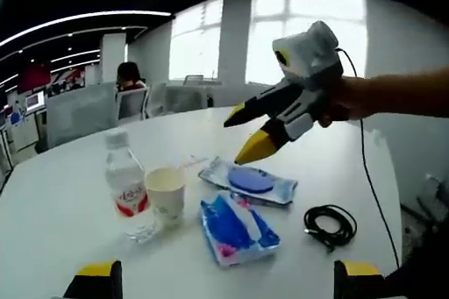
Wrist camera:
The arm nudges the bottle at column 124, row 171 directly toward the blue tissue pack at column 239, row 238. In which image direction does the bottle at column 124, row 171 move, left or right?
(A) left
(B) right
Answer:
B
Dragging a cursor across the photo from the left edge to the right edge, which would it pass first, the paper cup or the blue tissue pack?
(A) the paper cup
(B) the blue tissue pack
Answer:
A
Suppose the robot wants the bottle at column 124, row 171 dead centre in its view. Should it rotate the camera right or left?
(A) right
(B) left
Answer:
B
